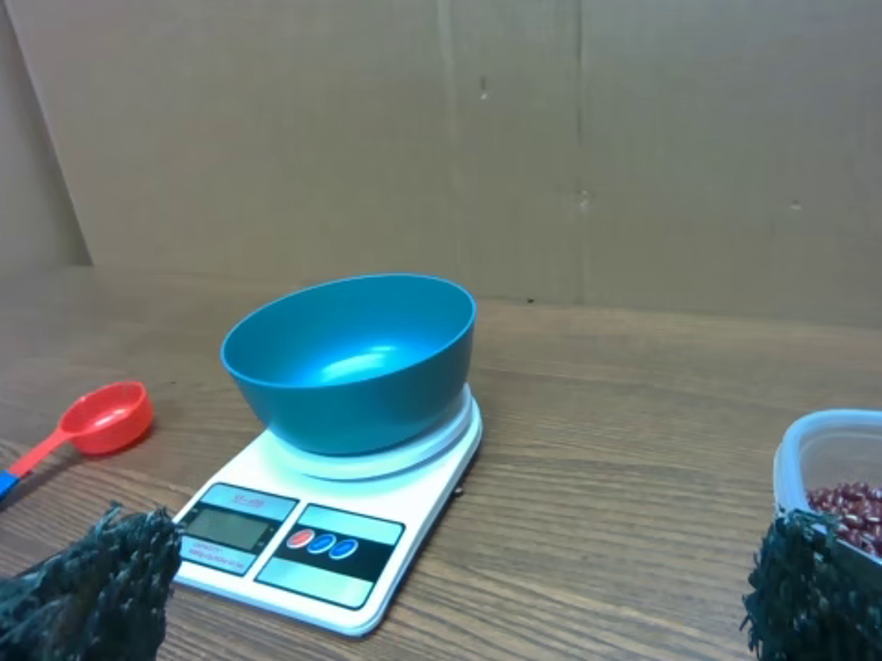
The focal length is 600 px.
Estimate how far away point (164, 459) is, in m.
0.455
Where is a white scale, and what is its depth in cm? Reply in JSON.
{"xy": [307, 524], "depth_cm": 34.7}
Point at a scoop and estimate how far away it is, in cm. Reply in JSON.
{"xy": [103, 425], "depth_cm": 45.4}
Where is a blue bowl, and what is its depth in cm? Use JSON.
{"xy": [344, 358], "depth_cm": 47.0}
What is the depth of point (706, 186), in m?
0.553
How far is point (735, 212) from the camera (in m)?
0.552
